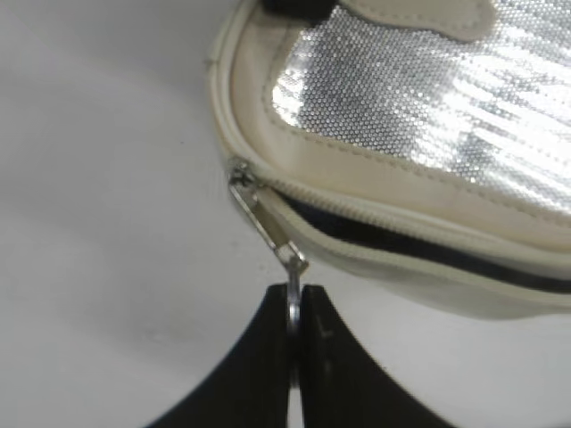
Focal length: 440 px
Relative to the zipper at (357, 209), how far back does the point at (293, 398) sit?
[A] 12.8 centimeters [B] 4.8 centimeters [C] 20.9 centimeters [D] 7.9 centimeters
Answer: [A]
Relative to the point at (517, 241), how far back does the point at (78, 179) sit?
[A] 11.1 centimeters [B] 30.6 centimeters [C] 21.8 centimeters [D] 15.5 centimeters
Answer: [D]
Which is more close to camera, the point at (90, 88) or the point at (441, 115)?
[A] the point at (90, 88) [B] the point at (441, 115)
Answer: [B]
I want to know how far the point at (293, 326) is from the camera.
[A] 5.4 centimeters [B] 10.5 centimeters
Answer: [B]
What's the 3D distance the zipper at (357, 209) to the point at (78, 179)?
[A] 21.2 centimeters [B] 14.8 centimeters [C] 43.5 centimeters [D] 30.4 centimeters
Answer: [A]
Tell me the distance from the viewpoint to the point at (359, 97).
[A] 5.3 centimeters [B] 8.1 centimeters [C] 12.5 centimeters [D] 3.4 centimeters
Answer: [C]
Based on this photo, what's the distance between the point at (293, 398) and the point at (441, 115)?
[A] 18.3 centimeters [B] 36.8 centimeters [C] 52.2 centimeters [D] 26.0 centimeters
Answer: [A]
